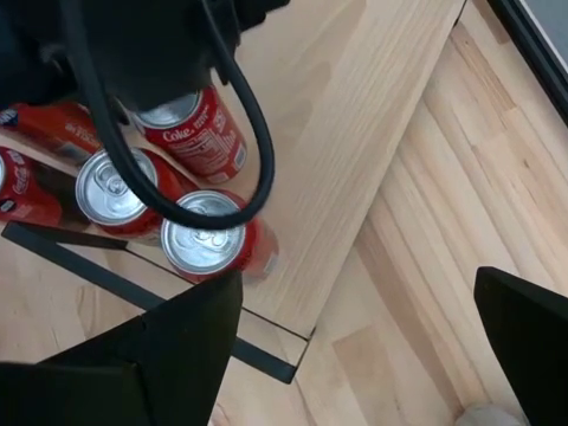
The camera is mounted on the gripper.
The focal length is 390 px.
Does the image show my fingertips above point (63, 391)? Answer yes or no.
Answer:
yes
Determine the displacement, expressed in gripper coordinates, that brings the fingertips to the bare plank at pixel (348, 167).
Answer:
right 9 millimetres, then down 35 millimetres, then forward 280 millimetres
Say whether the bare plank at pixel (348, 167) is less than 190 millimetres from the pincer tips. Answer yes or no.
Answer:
no
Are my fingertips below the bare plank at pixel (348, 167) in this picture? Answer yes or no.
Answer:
yes
